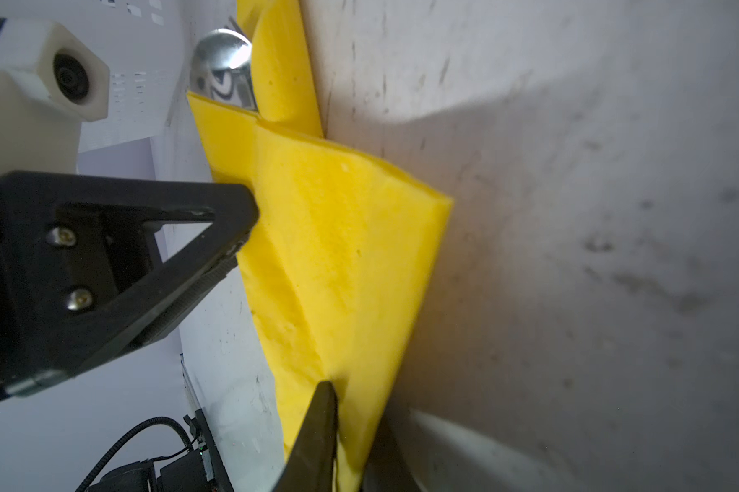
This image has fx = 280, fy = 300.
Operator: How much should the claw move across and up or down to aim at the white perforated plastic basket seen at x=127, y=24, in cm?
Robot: left: 13.6 / up: 11.8
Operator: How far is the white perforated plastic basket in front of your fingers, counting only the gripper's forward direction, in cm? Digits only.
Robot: 15.9
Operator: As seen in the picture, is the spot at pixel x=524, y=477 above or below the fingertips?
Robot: below
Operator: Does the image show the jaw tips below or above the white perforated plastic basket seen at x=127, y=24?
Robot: below
